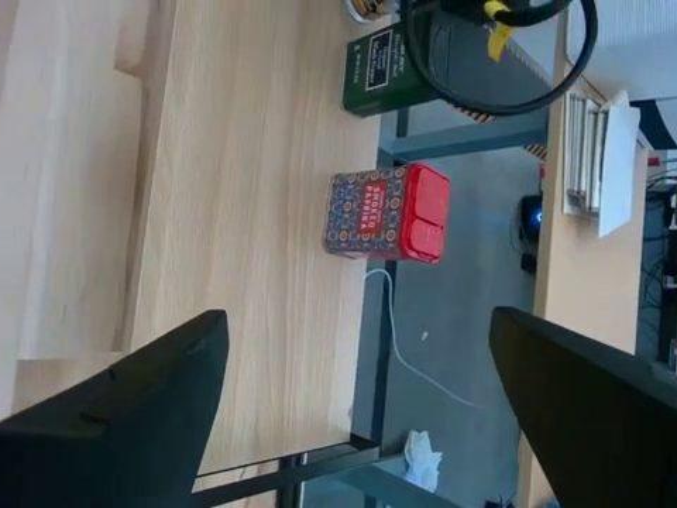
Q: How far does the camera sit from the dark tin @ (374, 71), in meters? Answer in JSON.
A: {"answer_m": 0.351}
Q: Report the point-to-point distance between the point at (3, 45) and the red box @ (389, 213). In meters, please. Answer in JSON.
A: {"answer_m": 0.314}
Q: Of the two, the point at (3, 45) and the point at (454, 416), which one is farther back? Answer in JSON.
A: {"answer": "point at (454, 416)"}
